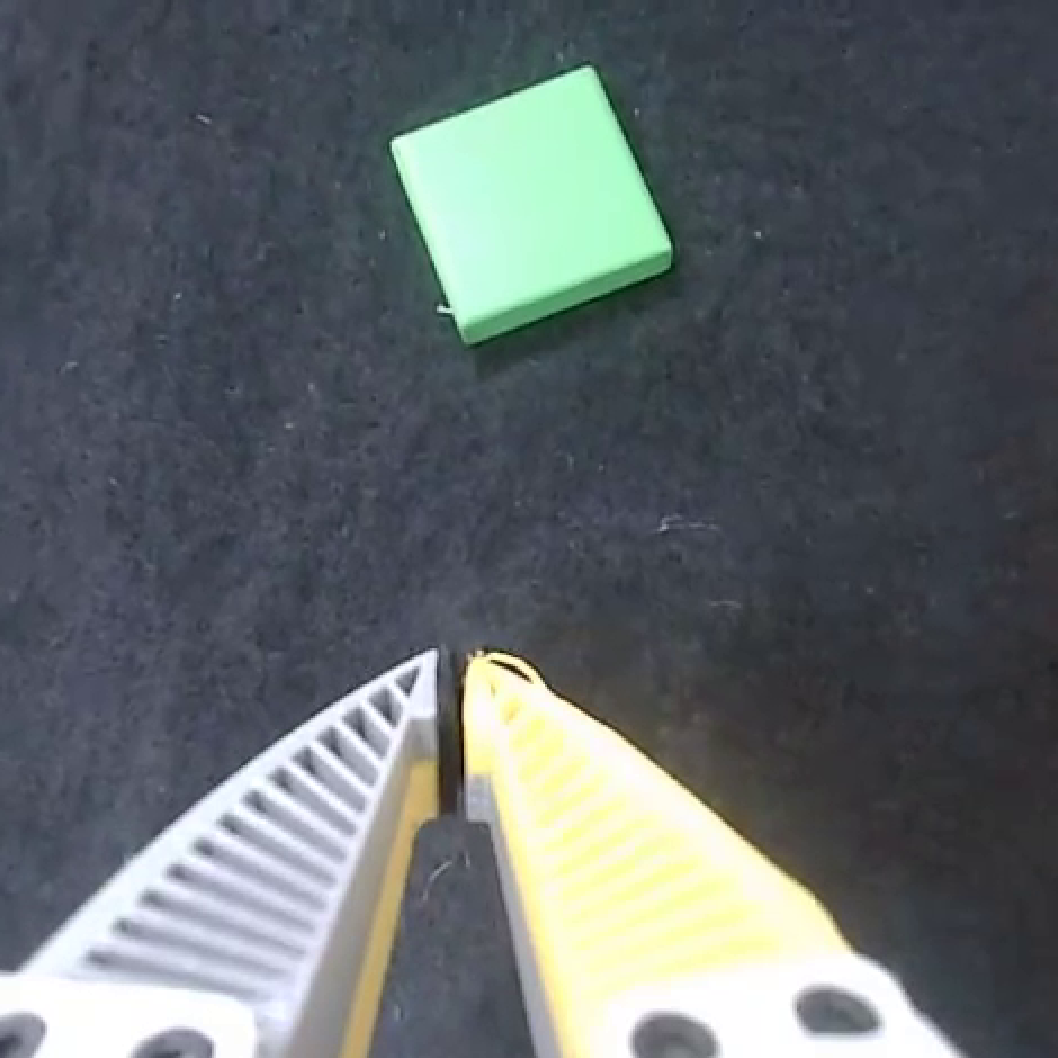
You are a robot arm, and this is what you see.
[request] Quick check: width of the green square seen at (534, 203)? Reply in plain English.
[reply] Somewhere near 1.4 inches.
